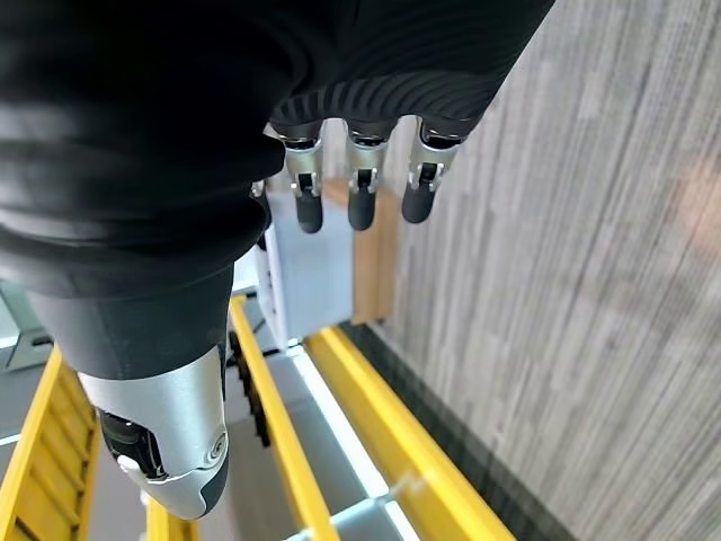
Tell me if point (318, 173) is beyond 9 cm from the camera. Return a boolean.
true

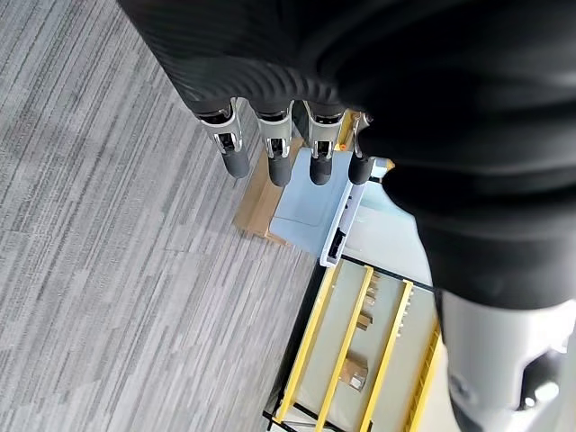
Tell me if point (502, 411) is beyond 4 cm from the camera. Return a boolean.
true

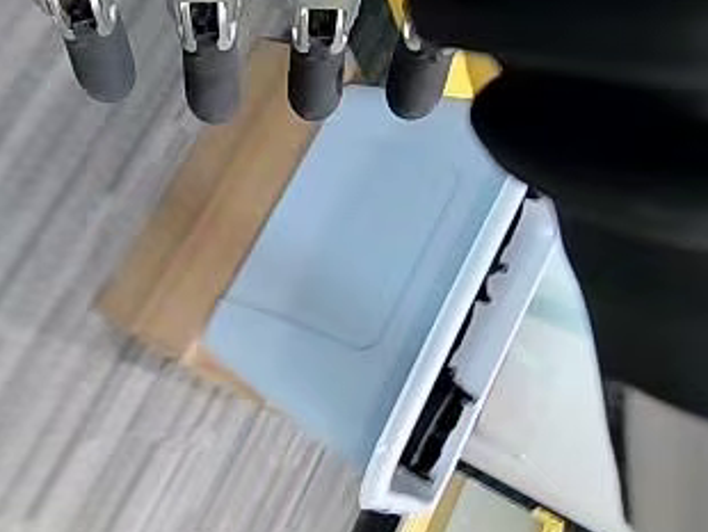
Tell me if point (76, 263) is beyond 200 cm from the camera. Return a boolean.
false

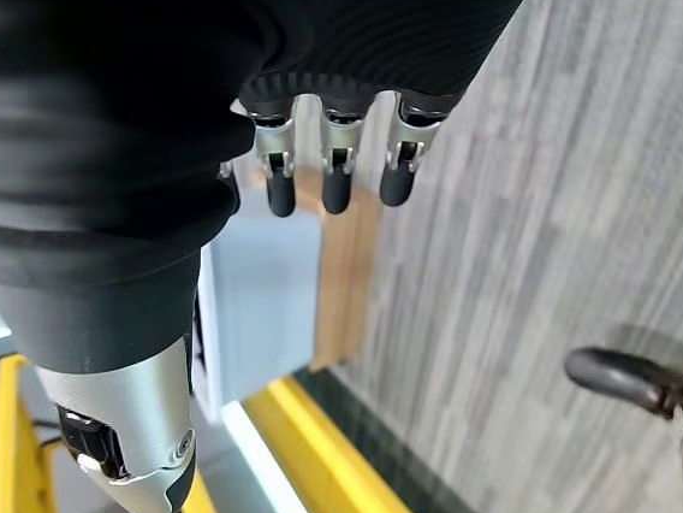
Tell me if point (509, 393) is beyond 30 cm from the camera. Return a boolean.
true

